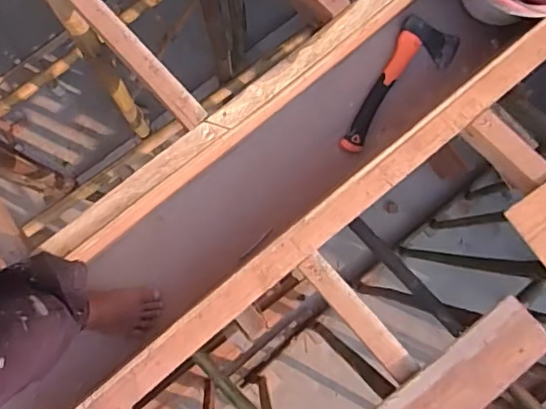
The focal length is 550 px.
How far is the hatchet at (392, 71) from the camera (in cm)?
123.4
